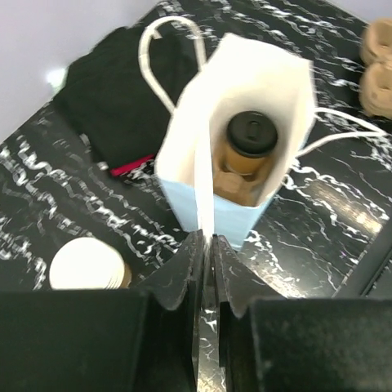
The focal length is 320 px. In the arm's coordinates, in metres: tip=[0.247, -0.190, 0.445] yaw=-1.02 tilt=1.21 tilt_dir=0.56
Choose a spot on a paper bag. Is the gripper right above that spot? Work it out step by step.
Paper bag: pixel (185, 143)
Spot straight below the gripper: (220, 294)
Error right in the image ≈ -0.043 m
Error up in the image ≈ 0.176 m
Image right, in the arm's axes = (cos(yaw), sin(yaw)) = (cos(-1.02), sin(-1.02)) = (0.523, -0.852)
Image up, in the arm's axes = (-sin(yaw), cos(yaw)) = (0.852, 0.523)
Move = error right * image right + error up * image up = -0.043 * (0.523, -0.852) + 0.176 * (0.852, 0.523) = (0.127, 0.129) m
New position = tip + move = (0.247, -0.190) + (0.127, 0.129) = (0.374, -0.061) m
Length of the move = sqrt(0.127^2 + 0.129^2) = 0.181 m
Lined up (within 0.02 m)? 0.181 >= 0.02, so no
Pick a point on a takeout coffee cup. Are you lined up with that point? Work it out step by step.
Takeout coffee cup: pixel (252, 135)
Spot straight below the gripper: (220, 294)
Error right in the image ≈ 0.051 m
Error up in the image ≈ 0.235 m
Image right, in the arm's axes = (cos(yaw), sin(yaw)) = (cos(-1.02), sin(-1.02)) = (0.523, -0.852)
Image up, in the arm's axes = (-sin(yaw), cos(yaw)) = (0.852, 0.523)
Move = error right * image right + error up * image up = 0.051 * (0.523, -0.852) + 0.235 * (0.852, 0.523) = (0.227, 0.079) m
New position = tip + move = (0.247, -0.190) + (0.227, 0.079) = (0.474, -0.111) m
Length of the move = sqrt(0.227^2 + 0.079^2) = 0.240 m
Lined up (within 0.02 m)? 0.240 >= 0.02, so no
